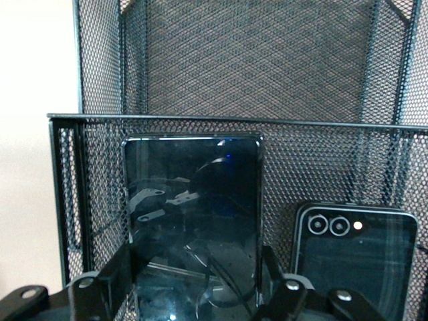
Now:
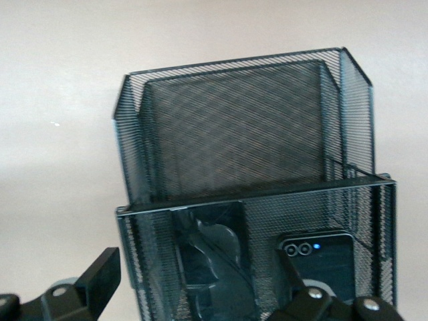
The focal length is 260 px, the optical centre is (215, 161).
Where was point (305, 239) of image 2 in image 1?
[342, 212]
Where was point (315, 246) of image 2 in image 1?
[356, 225]
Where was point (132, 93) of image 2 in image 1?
out of view
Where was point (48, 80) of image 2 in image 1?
out of view
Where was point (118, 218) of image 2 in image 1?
[50, 123]
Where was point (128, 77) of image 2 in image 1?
out of view
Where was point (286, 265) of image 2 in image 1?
on the gripper
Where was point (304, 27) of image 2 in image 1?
out of view
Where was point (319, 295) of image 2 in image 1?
on the gripper
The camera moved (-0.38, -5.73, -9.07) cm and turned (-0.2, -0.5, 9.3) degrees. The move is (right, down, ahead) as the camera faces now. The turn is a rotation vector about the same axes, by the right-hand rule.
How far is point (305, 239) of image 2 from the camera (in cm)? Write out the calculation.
In image 1: (342, 212)
Lens distortion: small
Without the rotation = (342, 212) rotated by (0.2, 0.5, -9.3) degrees = (351, 190)
Shift in y = 190 - 239 = -49 px
Pixels from centre = 190 - 161 = 29 px
Depth = (focal length * move down - pixels from centre * move ahead) / shift = (260 * (-5.73) - 29 * (-9.07)) / (-49) = (-1489.8 - (-263.03)) / (-49) = -1226.77 / (-49) = 25.0 cm
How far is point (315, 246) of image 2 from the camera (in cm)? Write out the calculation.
In image 1: (356, 225)
Lens distortion: small
Without the rotation = (356, 225) rotated by (0.2, 0.5, -9.3) degrees = (367, 200)
Shift in x = 367 - 315 = 52 px
Pixels from centre = 367 - 215 = 152 px
Depth = (focal length * move right - pixels from centre * move ahead) / shift = (260 * (-0.38) - 152 * (-9.07)) / 52 = (-98.8 - (-1378.64)) / 52 = 1279.84 / 52 = 24.6 cm
